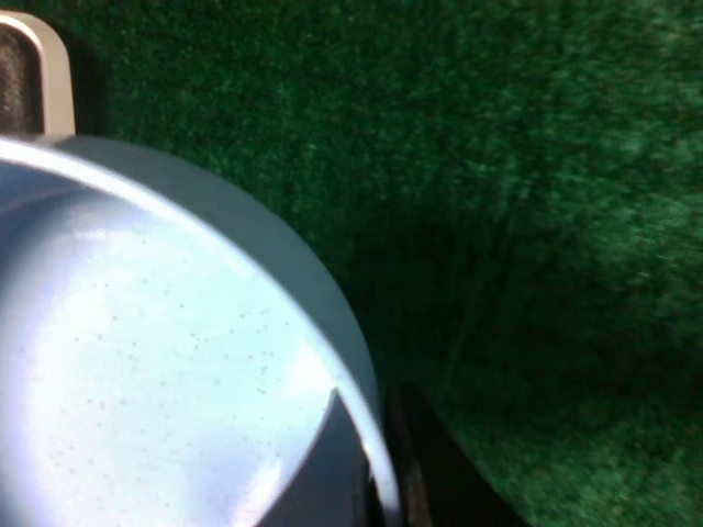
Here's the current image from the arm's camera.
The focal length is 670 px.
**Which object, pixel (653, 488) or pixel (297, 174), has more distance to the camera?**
pixel (653, 488)

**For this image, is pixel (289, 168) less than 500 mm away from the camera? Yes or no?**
yes

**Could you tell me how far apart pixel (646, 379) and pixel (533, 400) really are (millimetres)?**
~48 mm

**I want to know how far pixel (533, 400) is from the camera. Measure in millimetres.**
~295 mm

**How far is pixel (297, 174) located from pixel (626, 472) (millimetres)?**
~199 mm

